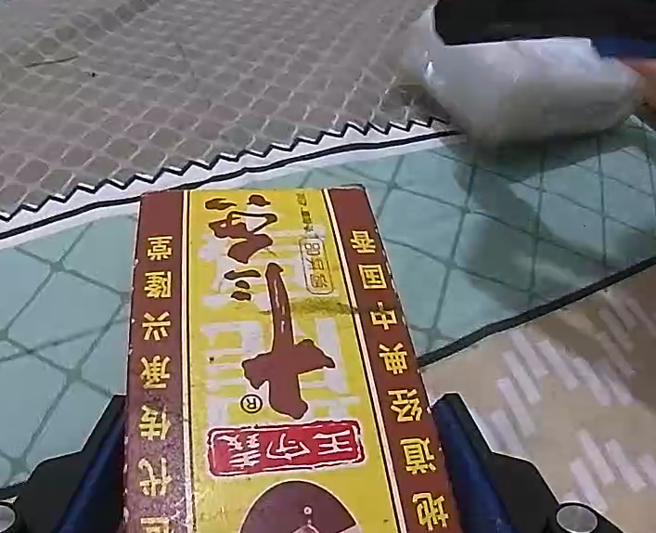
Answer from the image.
Operator: Distance of point [655, 237] from the lens? Measure in inches. Just the number.
Robot: 7.5
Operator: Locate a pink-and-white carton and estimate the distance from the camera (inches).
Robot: No pink-and-white carton in view
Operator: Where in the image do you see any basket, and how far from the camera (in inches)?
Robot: Not in this picture
